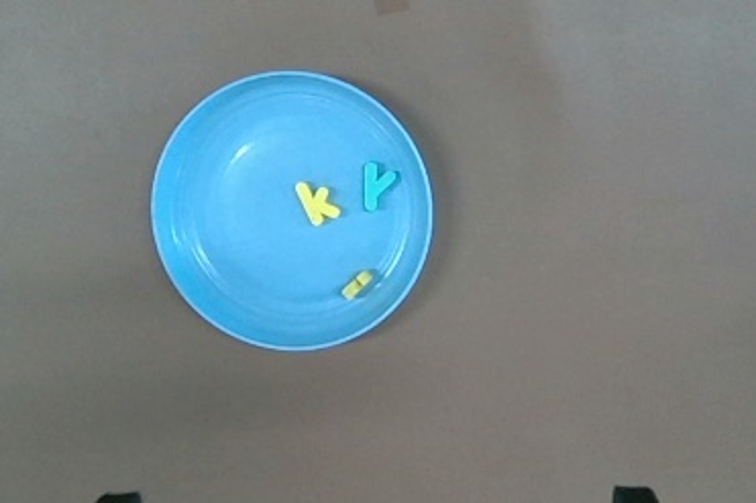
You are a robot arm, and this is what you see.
Would you mind estimating how wide the blue plate seen at column 265, row 273 is (mm)?
roughly 196mm
distance camera the blue plate seen at column 265, row 273
Give it in mm.
roughly 575mm
